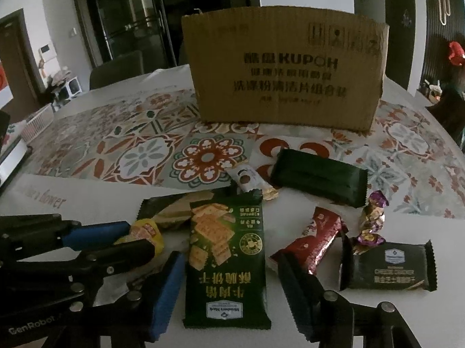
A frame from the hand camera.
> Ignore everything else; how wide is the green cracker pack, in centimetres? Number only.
4.5
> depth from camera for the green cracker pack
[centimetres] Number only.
11.7
